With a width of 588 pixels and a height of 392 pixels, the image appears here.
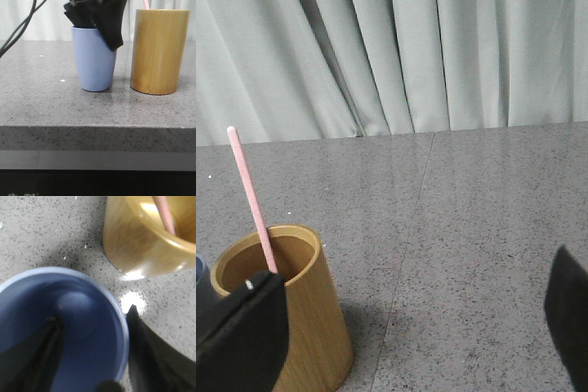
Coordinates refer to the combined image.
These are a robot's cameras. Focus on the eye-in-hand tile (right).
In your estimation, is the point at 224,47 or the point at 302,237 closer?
the point at 302,237

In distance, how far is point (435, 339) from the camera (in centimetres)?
37.9

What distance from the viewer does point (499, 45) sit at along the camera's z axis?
688 mm

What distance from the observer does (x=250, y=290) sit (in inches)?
3.94

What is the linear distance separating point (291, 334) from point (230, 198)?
1.448 feet

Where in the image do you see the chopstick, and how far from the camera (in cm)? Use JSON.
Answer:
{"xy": [252, 200], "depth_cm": 29.9}

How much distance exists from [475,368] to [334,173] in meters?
0.432

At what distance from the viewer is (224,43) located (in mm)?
762

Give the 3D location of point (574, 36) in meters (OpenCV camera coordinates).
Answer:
(0.301, -0.263, 0.652)

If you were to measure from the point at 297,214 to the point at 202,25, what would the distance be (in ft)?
1.463

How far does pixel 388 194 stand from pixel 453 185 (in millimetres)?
100

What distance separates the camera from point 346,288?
17.88 inches

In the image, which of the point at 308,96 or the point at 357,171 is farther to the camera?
the point at 308,96

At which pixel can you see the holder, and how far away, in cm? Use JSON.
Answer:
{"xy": [302, 327], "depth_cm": 29.8}

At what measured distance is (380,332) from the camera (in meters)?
0.396

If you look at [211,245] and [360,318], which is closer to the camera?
[360,318]

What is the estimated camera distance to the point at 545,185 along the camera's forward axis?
1.840 ft

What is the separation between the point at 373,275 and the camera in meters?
0.465

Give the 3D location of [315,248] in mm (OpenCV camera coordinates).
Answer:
(-59, 41, 314)
